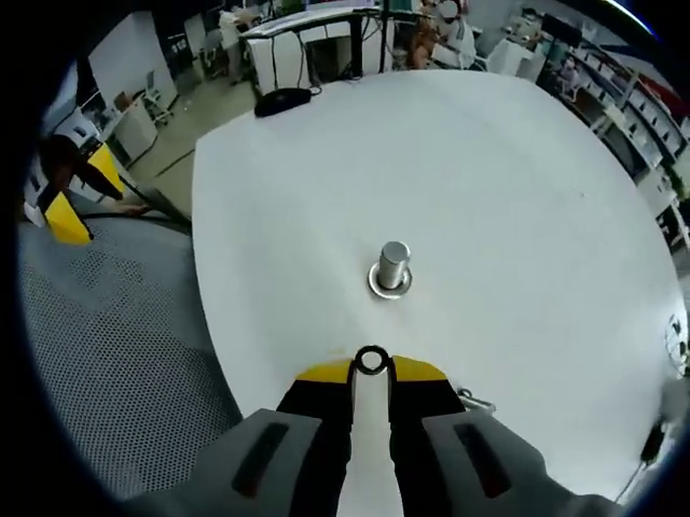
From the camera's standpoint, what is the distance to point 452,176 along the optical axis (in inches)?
10.37

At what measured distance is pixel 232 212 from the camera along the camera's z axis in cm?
24.7

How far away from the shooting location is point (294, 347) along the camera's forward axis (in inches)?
7.25

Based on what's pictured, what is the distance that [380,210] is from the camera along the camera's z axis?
0.241 metres

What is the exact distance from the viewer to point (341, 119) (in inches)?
12.63

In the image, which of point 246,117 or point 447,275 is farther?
point 246,117

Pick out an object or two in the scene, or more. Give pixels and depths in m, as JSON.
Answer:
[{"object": "bench", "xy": [518, 215], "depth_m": 0.239}]

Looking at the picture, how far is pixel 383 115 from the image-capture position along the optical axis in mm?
323

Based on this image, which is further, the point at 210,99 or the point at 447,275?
the point at 210,99

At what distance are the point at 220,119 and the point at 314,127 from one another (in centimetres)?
238.5

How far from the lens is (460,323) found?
189 mm

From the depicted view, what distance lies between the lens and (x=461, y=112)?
1.115 feet

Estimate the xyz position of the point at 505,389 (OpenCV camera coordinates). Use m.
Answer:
(0.138, 0.125, 0.159)

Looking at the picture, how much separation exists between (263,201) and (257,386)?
0.203 metres

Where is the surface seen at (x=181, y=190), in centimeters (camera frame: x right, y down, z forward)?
(-142.0, -54.4, 133.3)

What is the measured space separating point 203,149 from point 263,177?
0.203m

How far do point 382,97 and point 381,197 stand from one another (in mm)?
263

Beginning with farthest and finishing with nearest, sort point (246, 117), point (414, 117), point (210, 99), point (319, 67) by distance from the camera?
point (210, 99) → point (319, 67) → point (246, 117) → point (414, 117)
